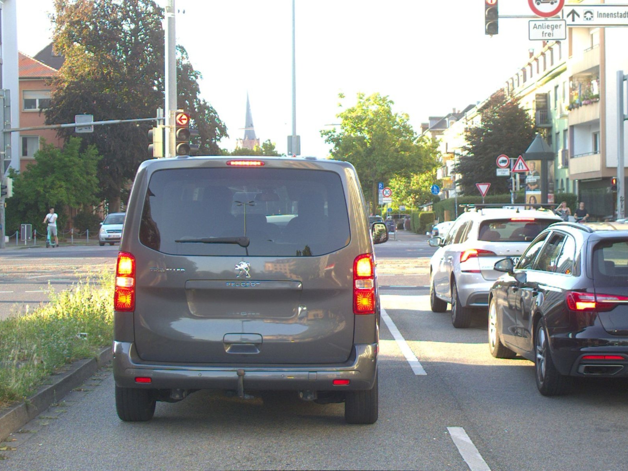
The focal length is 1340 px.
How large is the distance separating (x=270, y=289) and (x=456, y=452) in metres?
1.61

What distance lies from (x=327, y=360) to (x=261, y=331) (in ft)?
1.58

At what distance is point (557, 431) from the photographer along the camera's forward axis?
31.1ft

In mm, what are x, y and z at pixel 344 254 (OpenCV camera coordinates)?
(200, 130, 8946)

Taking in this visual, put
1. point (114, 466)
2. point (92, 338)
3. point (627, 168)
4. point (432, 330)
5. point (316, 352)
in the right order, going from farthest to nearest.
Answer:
point (627, 168), point (432, 330), point (92, 338), point (316, 352), point (114, 466)

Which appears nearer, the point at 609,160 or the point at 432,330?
the point at 432,330

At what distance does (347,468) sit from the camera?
26.4 ft

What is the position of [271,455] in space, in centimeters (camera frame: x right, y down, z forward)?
(-27, 137, 845)

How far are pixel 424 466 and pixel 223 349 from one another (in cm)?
160

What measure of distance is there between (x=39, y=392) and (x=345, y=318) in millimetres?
2672

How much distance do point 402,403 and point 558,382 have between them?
1.27 m

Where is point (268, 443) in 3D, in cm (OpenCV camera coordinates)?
(-30, 136, 882)

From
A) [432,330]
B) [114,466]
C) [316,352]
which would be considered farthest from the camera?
[432,330]

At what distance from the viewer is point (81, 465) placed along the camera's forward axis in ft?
26.8

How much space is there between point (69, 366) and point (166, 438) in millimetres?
2972

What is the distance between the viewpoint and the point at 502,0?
2554 cm

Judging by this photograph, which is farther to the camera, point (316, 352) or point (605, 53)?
point (605, 53)

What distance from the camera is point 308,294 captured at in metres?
8.91

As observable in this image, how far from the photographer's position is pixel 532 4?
25.8m

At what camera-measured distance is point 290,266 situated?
8882 millimetres

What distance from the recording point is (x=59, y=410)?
1029 centimetres

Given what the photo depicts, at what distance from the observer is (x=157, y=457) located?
8325 millimetres

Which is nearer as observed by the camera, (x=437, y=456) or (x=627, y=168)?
(x=437, y=456)
